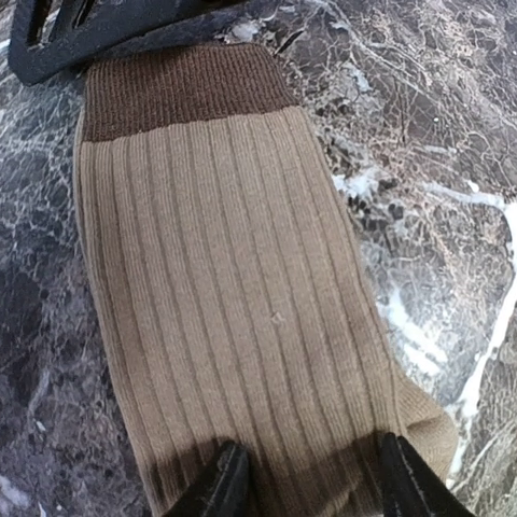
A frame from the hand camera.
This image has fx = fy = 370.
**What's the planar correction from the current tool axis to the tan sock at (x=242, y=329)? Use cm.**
Left 2.0 cm / up 2.8 cm

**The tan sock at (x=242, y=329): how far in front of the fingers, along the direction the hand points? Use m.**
0.021 m

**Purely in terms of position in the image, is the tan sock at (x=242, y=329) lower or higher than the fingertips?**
Higher

